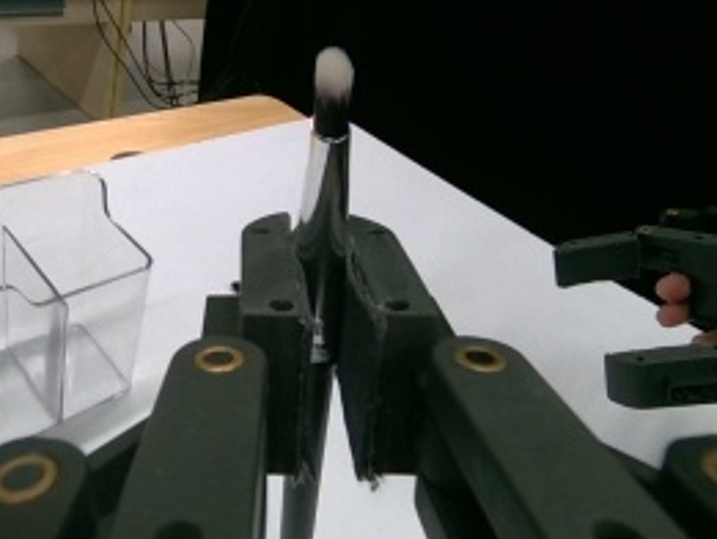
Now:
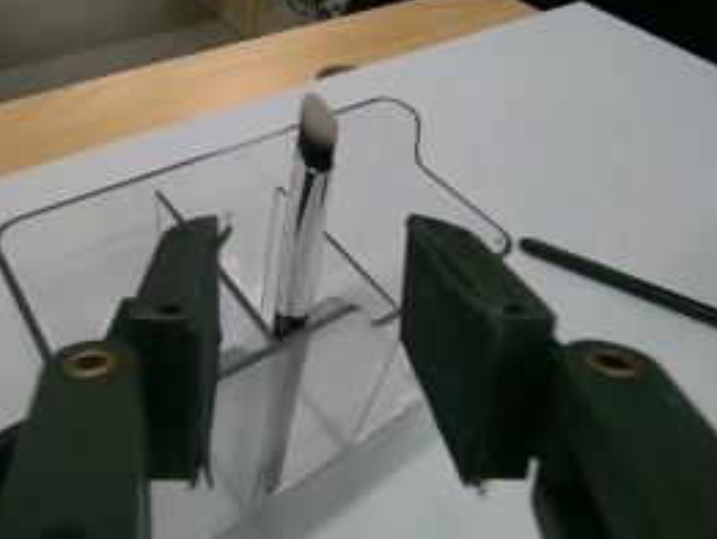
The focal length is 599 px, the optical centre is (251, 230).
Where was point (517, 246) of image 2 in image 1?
[232, 288]
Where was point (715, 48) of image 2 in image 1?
[479, 156]
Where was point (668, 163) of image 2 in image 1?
hidden
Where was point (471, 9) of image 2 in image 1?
[253, 113]
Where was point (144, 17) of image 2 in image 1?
[2, 101]
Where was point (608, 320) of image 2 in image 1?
hidden
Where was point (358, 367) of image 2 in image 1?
[35, 340]
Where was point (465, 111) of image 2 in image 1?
[219, 190]
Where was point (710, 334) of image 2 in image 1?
hidden
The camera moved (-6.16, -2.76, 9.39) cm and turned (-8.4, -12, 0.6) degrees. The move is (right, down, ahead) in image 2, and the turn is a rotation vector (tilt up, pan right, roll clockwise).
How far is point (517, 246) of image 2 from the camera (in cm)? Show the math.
Match in image 1: (232, 288)
Lens distortion: small
With the camera's turn undone = (232, 288) rotated by (8.4, 12, -0.6) degrees = (359, 199)
Parallax in x = 359 - 517 = -158 px
Pixels from centre = 359 - 251 = 108 px
Depth = (focal length × move right - pixels from centre × move ahead) / parallax = (599 × (-6.16) - 108 × 9.39) / (-158) = (-3689.84 - 1014.12) / (-158) = -4703.96 / (-158) = 29.8 cm
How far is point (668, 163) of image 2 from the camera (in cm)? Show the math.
Match in image 1: hidden, so can't triangulate
Depth ≈ 35.4 cm
